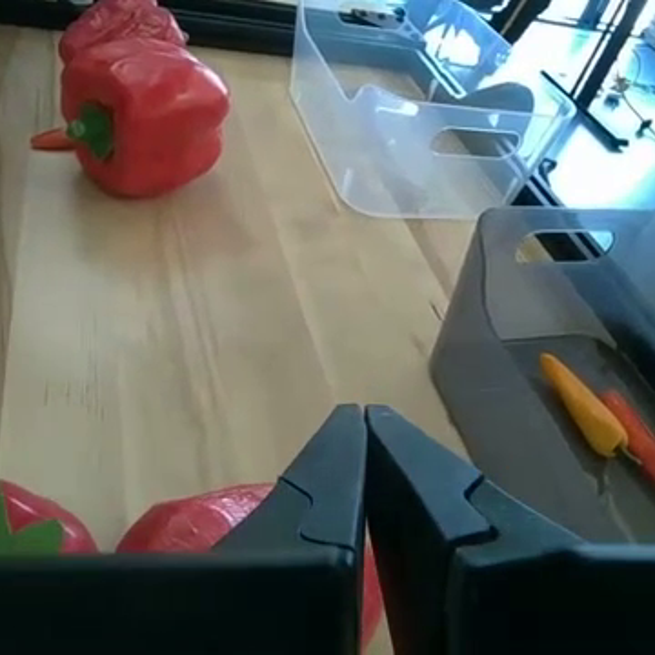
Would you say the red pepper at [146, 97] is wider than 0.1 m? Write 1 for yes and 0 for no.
0
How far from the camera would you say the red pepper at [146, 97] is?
0.294 m
